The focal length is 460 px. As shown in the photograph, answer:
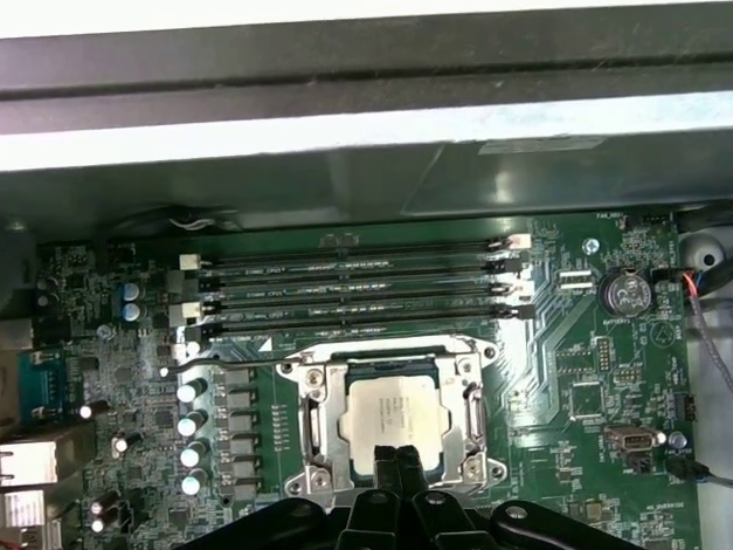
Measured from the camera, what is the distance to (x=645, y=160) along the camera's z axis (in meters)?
0.136

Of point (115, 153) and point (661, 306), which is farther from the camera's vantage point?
point (661, 306)

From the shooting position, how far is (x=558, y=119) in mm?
68

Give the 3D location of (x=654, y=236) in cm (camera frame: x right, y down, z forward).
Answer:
(13.8, -1.8, 22.1)

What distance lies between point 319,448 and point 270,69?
0.177m

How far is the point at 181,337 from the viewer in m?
0.210

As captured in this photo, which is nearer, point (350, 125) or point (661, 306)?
point (350, 125)

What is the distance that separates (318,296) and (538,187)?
0.104 m

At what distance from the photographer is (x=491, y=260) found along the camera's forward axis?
214 millimetres

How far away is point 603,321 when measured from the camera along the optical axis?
219 millimetres

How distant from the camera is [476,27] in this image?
66mm

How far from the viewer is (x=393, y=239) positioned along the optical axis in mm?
216

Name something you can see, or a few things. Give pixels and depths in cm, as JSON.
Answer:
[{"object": "cover", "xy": [323, 417], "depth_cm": 20.5}, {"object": "green board", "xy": [574, 463], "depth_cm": 21.6}, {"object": "thin lever", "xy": [236, 364], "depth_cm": 21.0}, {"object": "cpu", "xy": [393, 408], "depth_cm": 20.6}]

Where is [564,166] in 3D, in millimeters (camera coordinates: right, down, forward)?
(59, -32, 138)

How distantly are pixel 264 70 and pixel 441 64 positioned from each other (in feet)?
0.083

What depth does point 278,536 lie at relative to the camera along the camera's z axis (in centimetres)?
9.5

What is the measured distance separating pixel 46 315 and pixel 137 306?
0.040 meters
